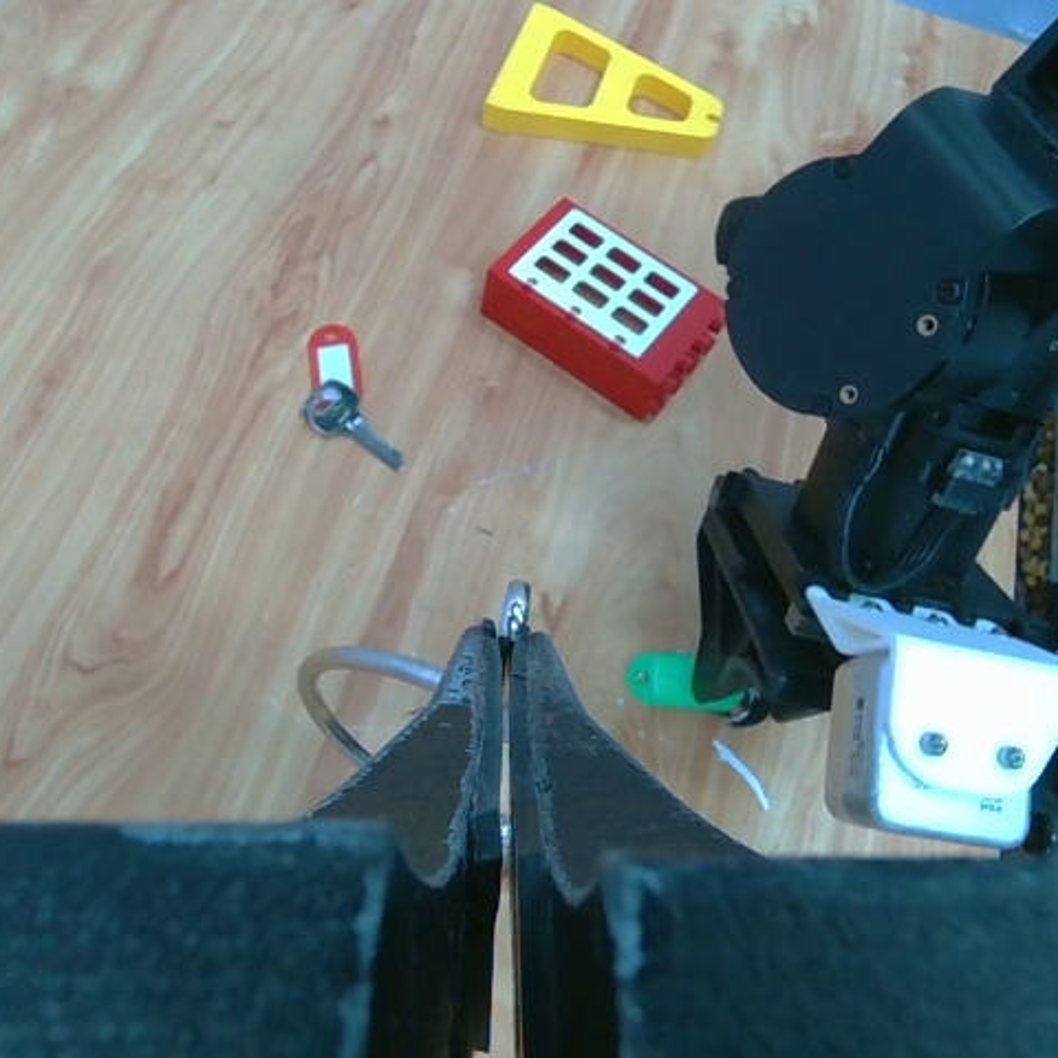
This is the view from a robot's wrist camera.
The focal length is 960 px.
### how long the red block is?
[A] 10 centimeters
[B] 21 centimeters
A

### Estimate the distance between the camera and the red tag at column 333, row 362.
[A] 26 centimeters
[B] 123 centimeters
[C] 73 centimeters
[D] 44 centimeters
D

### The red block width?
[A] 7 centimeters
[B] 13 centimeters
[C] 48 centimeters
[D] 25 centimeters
A

